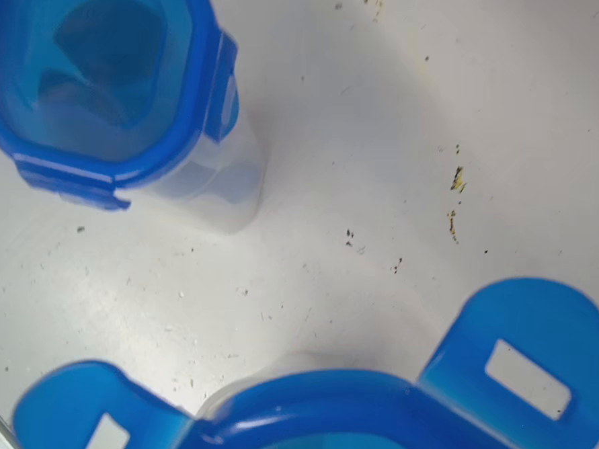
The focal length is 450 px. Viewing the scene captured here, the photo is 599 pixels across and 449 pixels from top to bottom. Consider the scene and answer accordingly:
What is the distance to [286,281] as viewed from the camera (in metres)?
0.296

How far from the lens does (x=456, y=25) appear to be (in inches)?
12.56

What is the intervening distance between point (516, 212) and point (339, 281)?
0.123 metres

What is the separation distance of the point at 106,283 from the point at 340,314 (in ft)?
0.512

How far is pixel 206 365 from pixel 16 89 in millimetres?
183

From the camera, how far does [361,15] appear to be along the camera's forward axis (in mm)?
324

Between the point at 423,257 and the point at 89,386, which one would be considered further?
the point at 423,257

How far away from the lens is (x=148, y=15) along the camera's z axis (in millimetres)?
171

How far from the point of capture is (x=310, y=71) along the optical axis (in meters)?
0.319

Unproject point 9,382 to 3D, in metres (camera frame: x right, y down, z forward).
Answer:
(-0.190, 0.099, 0.295)

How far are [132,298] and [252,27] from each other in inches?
7.34

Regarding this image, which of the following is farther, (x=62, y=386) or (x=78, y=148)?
(x=78, y=148)

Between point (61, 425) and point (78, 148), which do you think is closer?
point (61, 425)

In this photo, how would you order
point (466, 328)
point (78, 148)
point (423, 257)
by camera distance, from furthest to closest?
point (423, 257) > point (78, 148) > point (466, 328)

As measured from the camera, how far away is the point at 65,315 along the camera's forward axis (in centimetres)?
30.1

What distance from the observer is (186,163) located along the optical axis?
6.85 inches

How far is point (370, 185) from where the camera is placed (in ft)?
0.995

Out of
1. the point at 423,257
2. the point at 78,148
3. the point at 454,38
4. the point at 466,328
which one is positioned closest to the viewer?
the point at 466,328

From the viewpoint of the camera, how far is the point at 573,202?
0.293m

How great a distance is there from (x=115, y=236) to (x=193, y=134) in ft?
0.566

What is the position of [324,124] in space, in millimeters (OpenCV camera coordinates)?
(18, -59, 313)

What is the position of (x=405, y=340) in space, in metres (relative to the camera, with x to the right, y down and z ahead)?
(0.070, 0.072, 0.284)

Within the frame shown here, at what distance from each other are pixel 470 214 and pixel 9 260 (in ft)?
1.005
